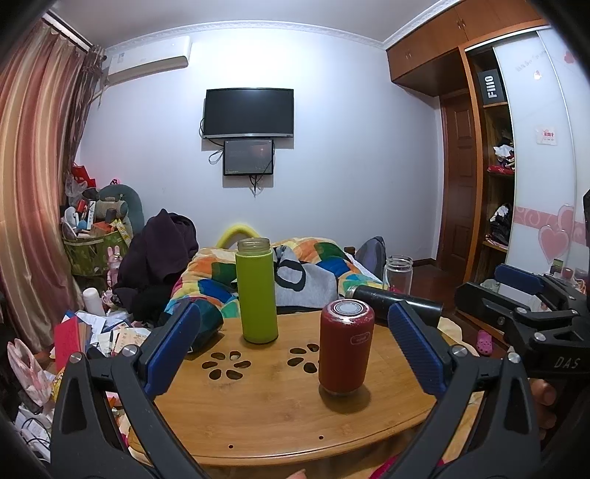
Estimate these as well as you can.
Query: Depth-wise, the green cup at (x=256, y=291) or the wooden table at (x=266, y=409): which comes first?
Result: the wooden table
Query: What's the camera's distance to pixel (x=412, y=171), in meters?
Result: 2.114 m
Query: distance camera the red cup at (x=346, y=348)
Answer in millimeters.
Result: 213 mm
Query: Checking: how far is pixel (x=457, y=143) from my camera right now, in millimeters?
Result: 1840 mm
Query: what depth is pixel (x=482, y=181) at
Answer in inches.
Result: 43.2 in
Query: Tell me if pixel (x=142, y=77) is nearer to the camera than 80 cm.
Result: no
